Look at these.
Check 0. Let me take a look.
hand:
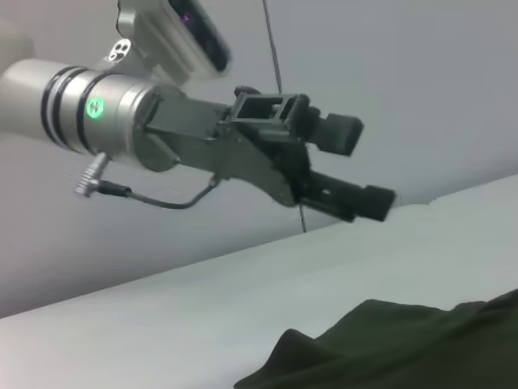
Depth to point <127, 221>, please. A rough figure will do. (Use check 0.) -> 84 centimeters.
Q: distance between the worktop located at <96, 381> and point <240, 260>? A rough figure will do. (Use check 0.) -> 27 centimeters.
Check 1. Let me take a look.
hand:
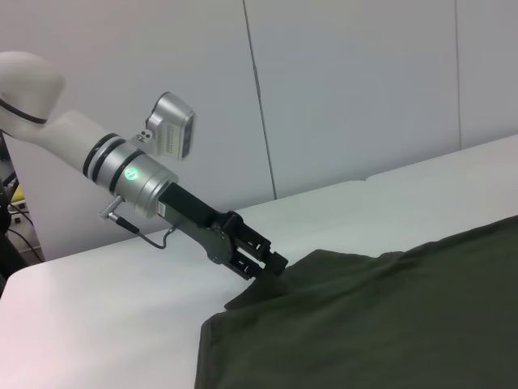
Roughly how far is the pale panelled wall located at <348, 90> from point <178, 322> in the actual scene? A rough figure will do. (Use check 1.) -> 53 centimeters.
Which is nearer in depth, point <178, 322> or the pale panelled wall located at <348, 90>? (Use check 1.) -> Point <178, 322>.
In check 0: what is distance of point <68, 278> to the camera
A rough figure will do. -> 84 centimeters.
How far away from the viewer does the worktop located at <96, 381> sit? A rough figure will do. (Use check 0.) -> 59 centimeters.
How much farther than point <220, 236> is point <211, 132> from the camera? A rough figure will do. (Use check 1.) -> 31 centimeters.
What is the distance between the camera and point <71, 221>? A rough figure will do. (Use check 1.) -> 81 centimeters.
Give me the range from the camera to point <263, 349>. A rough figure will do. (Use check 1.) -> 45 centimeters.
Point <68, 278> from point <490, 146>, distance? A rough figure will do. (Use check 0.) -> 57 centimeters.
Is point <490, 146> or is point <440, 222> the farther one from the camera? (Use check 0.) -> Point <490, 146>.
